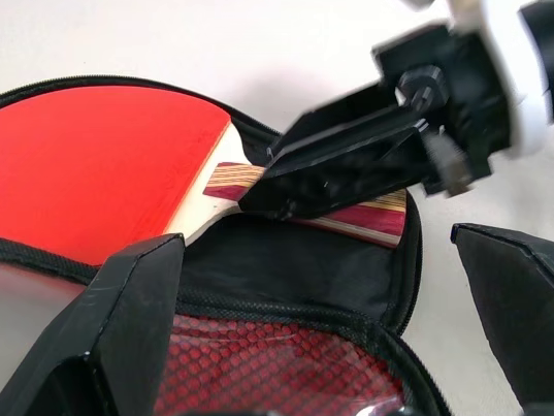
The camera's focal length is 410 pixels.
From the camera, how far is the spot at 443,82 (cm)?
13.4 cm.
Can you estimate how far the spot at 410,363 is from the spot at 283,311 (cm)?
5.0 cm.
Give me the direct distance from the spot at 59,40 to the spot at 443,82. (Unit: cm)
32.7 cm.
